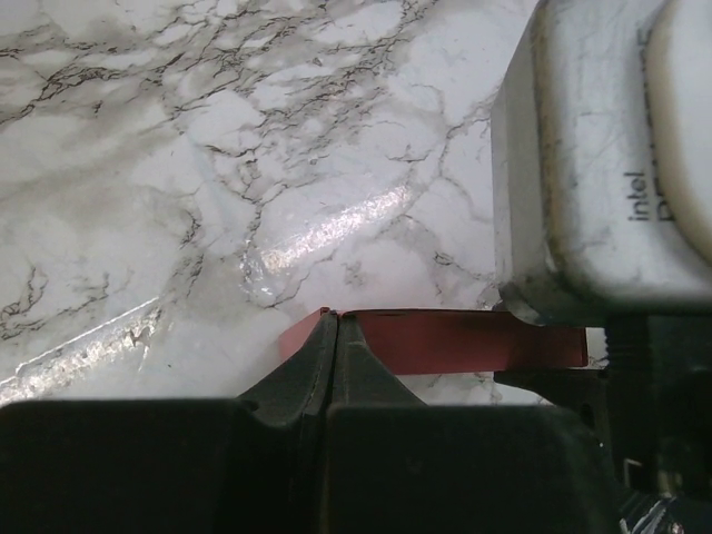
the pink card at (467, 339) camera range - 0.167 m.
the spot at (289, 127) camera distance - 0.266 m.
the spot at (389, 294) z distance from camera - 0.265 m.
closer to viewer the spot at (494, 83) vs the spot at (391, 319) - The spot at (391, 319).
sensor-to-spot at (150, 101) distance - 0.243 m.
